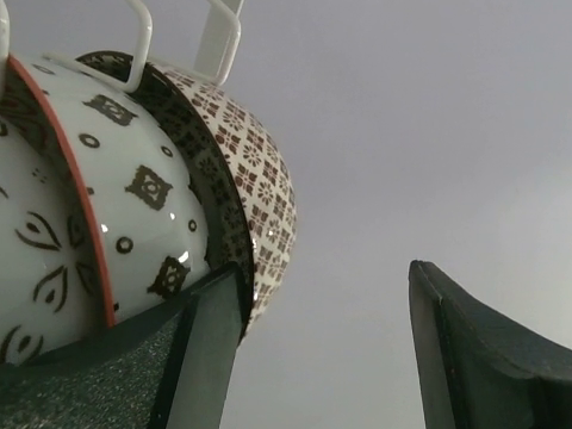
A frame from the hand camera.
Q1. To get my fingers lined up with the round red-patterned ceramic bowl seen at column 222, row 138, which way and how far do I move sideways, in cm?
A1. My estimate is 2.9 centimetres to the left.

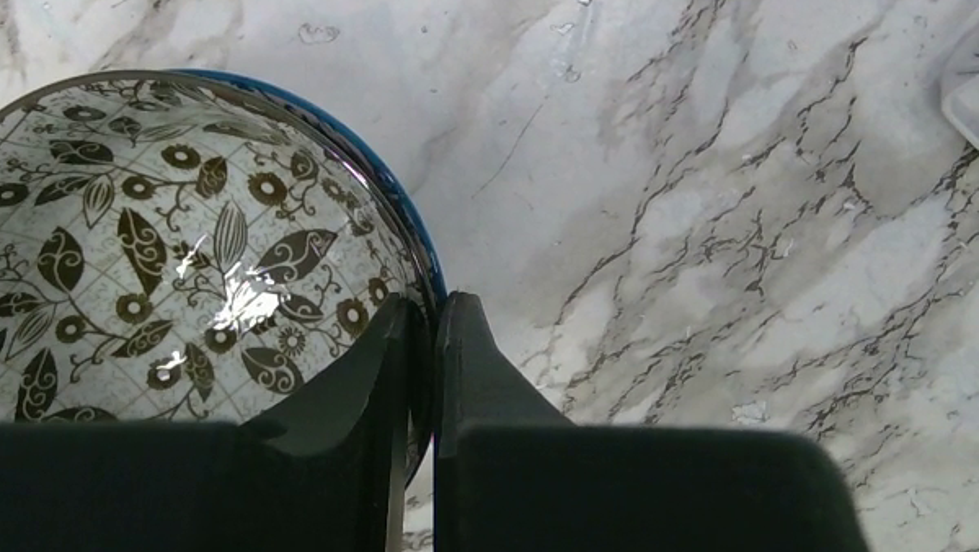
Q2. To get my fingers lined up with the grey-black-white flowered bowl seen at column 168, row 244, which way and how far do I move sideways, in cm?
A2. My estimate is 7.1 centimetres to the left.

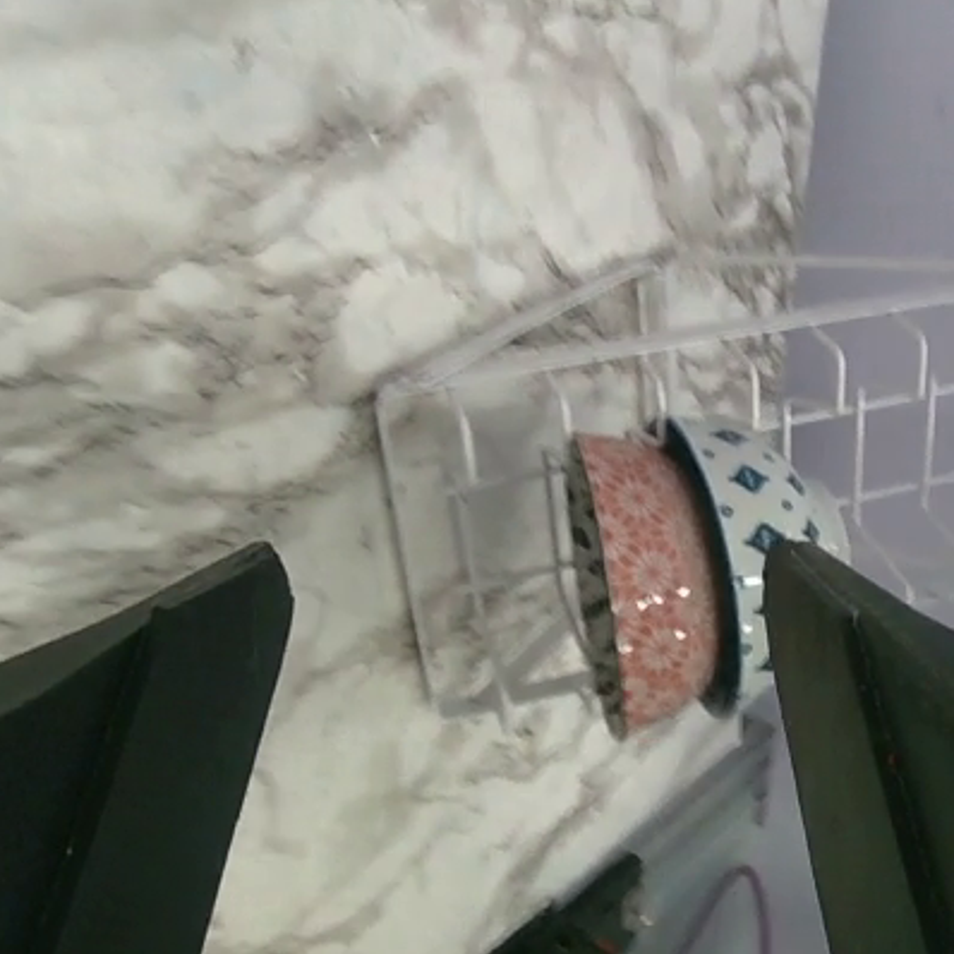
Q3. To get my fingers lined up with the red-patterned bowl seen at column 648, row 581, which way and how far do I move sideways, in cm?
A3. My estimate is 3.3 centimetres to the right.

